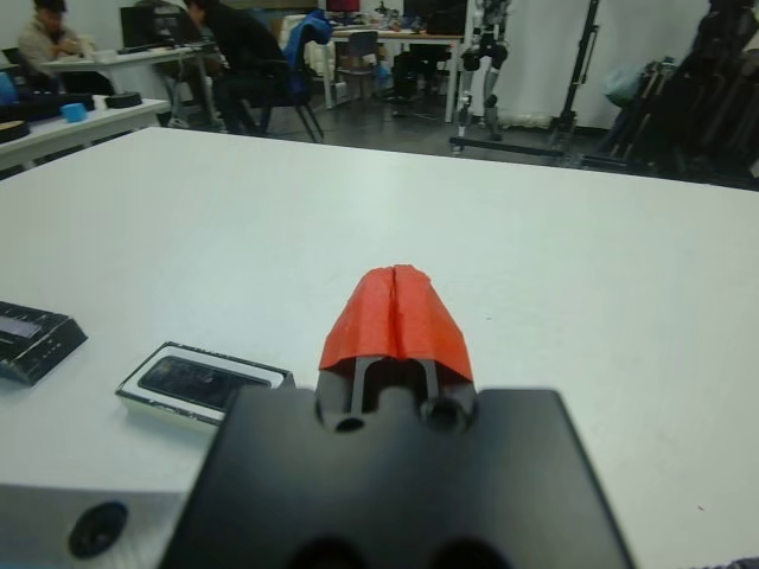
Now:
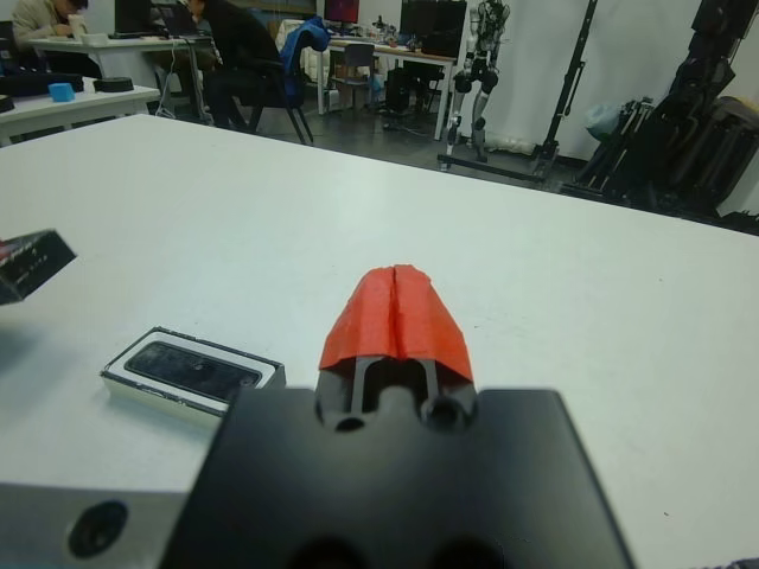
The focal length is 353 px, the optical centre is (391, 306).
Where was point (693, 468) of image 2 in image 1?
[729, 459]
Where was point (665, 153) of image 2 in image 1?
[692, 114]
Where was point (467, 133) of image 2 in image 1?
[479, 112]
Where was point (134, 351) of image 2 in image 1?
[147, 367]
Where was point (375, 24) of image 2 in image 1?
[377, 10]
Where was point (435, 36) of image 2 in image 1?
[440, 15]
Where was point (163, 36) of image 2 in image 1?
[169, 46]
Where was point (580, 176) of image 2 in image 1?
[601, 145]
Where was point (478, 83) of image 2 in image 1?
[487, 59]
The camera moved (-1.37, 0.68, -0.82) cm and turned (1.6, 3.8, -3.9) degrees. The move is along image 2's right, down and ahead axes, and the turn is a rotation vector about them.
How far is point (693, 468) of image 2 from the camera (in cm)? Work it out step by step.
In image 1: (729, 459)
Lens distortion: too large to triangulate
Estimated depth ≈ 23.8 cm
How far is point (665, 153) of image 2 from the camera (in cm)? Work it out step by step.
In image 1: (692, 114)
Lens distortion: small
With the camera's turn undone = (692, 114) rotated by (-1.6, -3.8, 3.9) degrees = (661, 155)
Shift in x = 661 - 665 = -4 px, too small to triangulate
Estimated depth ≈ 172.6 cm
